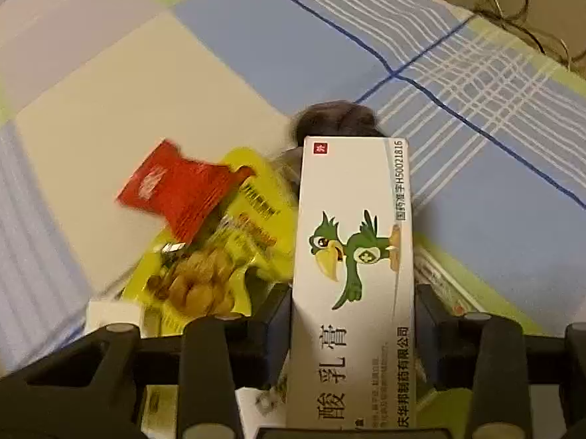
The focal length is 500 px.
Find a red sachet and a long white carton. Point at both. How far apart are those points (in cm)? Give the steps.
Red sachet: at (180, 189), depth ≈ 23.3 cm
Long white carton: at (354, 276), depth ≈ 15.3 cm
Gap in the image plane ≈ 8.8 cm
Depth gap = 23.3 - 15.3 = 8.0 cm
Distance = √(gap in the image plane² + depth gap²) = √(8.8² + 8.0²) = 11.9 cm
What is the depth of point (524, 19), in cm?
84.2
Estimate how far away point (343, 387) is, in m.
0.14
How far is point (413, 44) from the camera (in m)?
0.32
